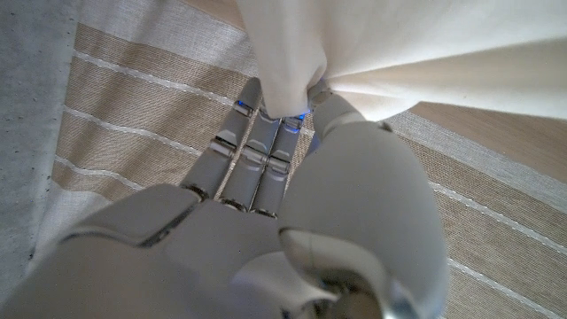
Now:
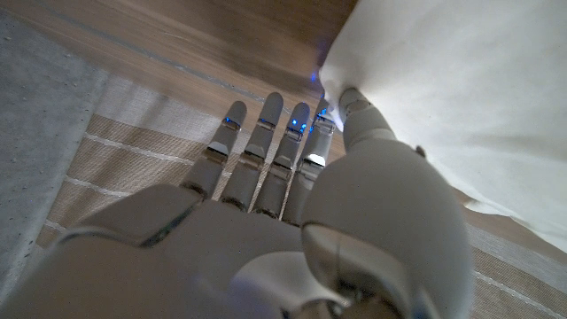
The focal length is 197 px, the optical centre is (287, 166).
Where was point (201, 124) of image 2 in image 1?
[213, 37]
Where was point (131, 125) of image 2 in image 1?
[126, 39]
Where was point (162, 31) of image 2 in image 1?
out of view
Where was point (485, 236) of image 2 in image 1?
out of view
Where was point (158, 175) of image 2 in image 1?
[165, 107]
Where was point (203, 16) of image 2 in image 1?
out of view
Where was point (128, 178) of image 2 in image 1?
[132, 111]
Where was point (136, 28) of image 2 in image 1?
out of view
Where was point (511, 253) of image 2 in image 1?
out of view
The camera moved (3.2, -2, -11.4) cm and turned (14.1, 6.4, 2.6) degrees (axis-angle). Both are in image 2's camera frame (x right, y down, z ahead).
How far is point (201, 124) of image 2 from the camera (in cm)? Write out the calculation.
Same point in image 1: (213, 37)
Lens distortion: small, but non-square pixels can throw off triangulation
Depth by eye ≈ 49.9 cm
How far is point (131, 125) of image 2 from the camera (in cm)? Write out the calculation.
Same point in image 1: (126, 39)
Lens distortion: small, but non-square pixels can throw off triangulation
Depth by eye ≈ 49.5 cm
